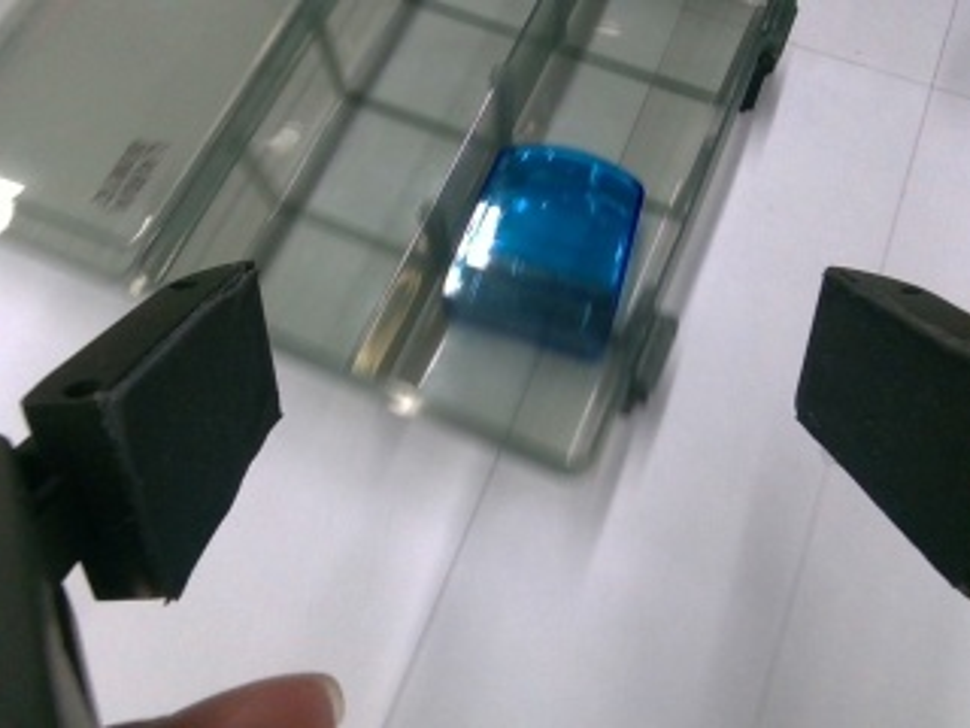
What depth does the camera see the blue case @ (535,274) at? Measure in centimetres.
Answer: 19.3
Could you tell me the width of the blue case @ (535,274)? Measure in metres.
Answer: 0.050
